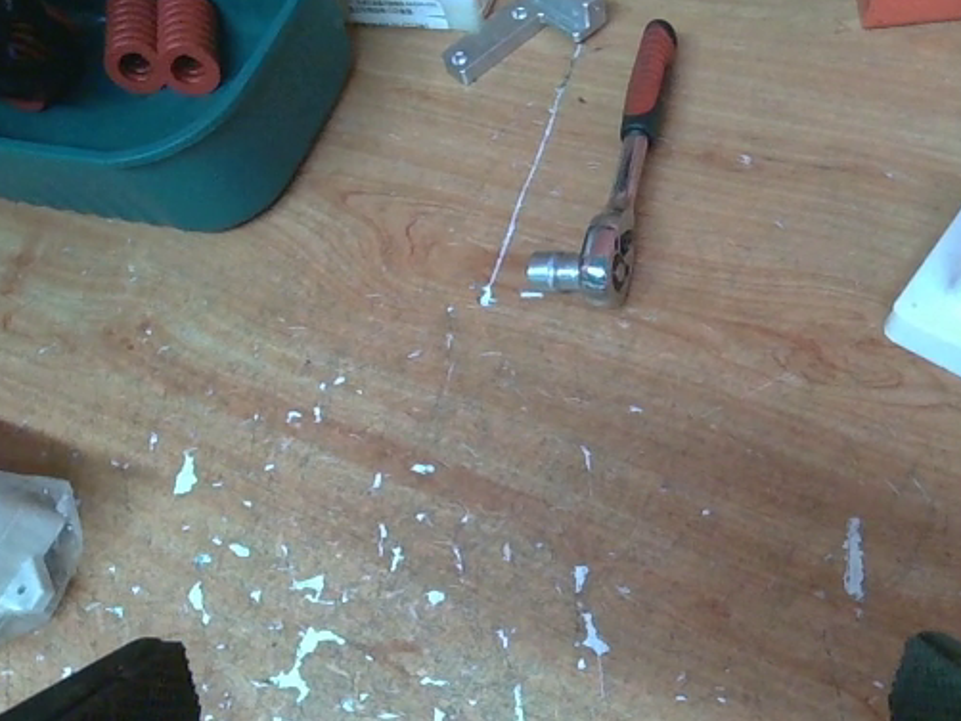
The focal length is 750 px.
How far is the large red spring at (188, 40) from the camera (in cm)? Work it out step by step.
Physical span ≈ 2.8 cm
Edge pixels: (159, 43), (217, 39)
Span in the image = √((217 - 159)² + (43 - 39)²) = 58 px
Distance from the camera = focal length × physical span / span in the image = 750 × 2.8 / 58 = 36.2 cm
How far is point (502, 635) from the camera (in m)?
0.252
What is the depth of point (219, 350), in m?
0.324
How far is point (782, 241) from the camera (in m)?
0.298
